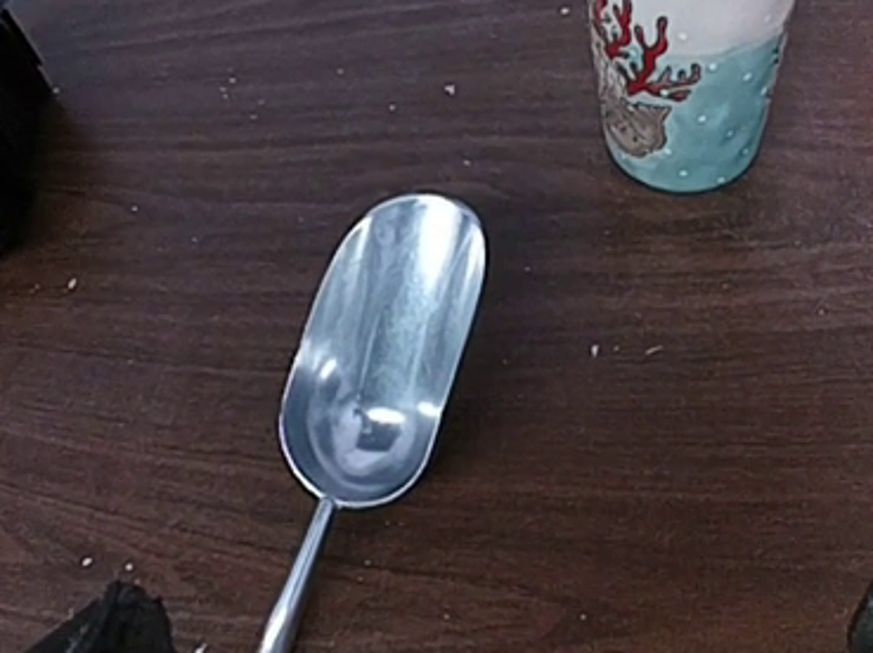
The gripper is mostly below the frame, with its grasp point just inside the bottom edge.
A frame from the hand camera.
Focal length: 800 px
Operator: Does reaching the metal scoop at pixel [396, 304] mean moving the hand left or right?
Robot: Left
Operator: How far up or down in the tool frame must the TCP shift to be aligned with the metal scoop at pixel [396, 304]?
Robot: Down 6 centimetres
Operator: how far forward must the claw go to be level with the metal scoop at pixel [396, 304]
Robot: 19 centimetres
